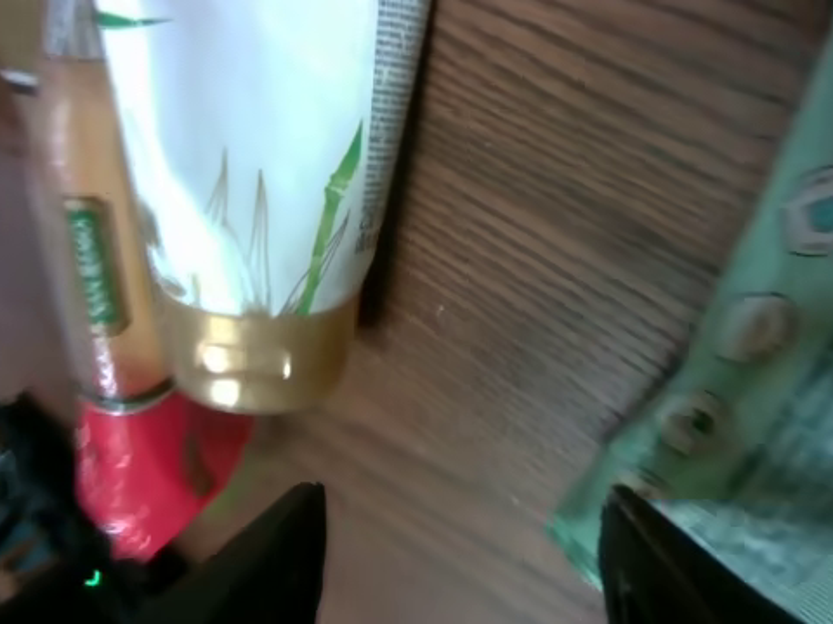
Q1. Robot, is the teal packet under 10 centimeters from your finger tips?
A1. Yes.

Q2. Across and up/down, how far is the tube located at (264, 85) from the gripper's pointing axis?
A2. 4.2 centimeters left, 6.5 centimeters up.

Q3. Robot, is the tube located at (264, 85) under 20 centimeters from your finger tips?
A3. Yes.

